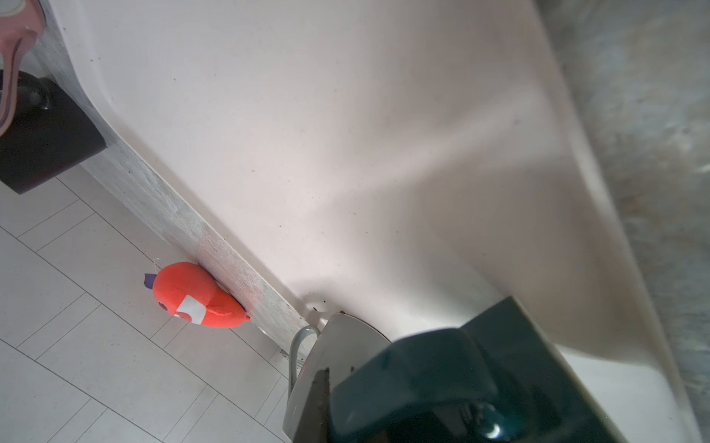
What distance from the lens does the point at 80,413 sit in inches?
18.76

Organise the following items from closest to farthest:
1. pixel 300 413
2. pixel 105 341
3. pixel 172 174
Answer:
pixel 300 413 → pixel 172 174 → pixel 105 341

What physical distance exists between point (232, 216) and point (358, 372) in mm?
200

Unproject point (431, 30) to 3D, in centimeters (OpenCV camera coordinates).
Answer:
(2.0, -4.7, 7.1)

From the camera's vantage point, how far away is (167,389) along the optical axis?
0.566 meters

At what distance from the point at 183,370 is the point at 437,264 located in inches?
28.86

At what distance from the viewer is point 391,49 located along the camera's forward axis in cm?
7.8

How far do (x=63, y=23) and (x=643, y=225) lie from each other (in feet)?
0.982

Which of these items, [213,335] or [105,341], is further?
[213,335]

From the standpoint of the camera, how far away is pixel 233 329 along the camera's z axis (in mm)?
674

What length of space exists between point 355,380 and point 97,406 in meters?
0.759

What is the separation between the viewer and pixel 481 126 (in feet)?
0.259

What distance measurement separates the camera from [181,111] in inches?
6.29

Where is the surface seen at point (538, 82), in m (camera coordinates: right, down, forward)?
(0.046, -0.032, 0.068)

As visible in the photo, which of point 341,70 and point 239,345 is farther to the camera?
point 239,345

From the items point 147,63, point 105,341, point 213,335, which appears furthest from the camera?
point 213,335

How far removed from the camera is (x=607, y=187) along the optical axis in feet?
0.243

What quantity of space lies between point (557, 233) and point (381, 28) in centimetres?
8.2

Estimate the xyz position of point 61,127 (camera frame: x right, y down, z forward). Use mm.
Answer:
(-320, -96, 267)

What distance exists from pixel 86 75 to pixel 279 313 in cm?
34.8

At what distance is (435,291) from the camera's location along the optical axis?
144 millimetres

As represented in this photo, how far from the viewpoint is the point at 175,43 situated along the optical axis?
122 mm
